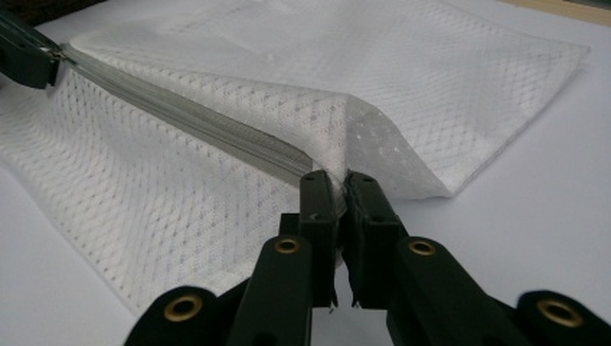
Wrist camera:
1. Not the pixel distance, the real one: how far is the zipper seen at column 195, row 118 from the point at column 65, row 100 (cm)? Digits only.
11.2
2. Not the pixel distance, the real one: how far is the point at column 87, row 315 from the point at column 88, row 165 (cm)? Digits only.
8.9
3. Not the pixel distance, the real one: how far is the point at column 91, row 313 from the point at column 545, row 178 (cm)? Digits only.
23.3
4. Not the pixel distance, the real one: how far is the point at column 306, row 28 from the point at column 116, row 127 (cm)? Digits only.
17.8
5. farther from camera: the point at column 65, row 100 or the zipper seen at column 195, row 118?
point at column 65, row 100
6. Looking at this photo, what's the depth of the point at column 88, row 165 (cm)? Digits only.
18.4
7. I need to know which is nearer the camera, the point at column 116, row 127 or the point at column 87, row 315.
point at column 87, row 315
